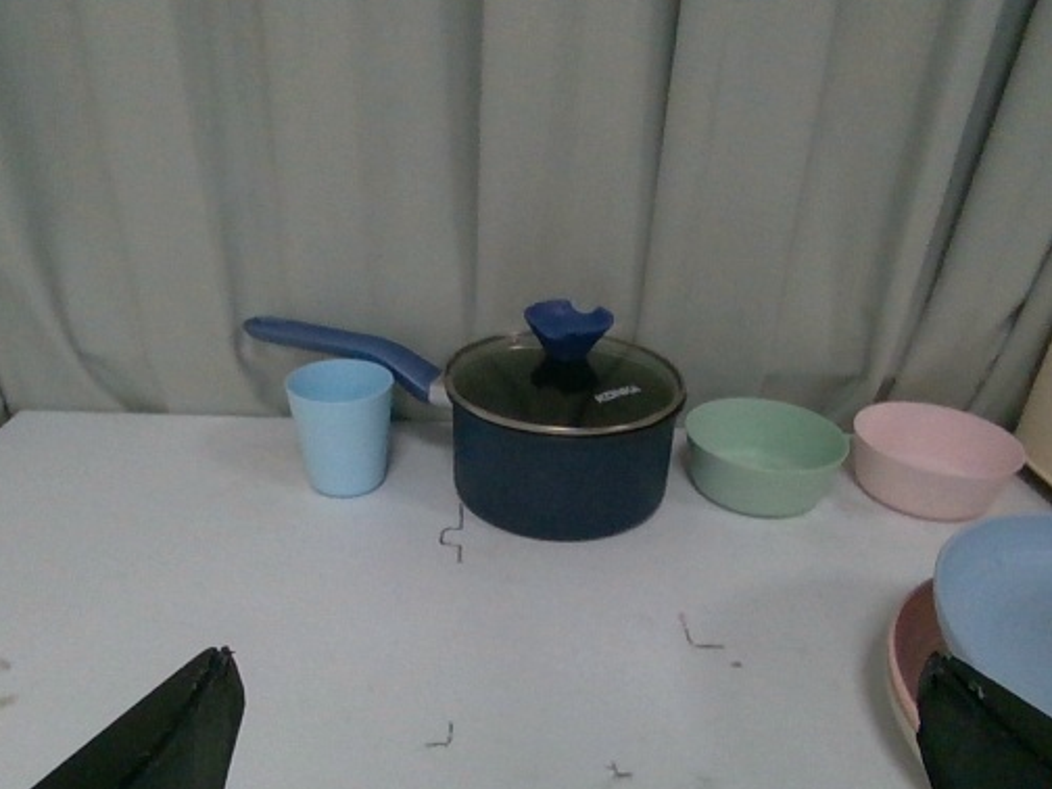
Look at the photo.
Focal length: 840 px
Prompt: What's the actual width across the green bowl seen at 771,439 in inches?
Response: ~4.4 inches

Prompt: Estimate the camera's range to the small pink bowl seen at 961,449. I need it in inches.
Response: ~26.0 inches

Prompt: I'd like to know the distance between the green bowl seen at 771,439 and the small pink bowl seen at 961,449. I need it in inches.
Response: ~5.9 inches

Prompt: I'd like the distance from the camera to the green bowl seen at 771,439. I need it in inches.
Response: ~26.3 inches

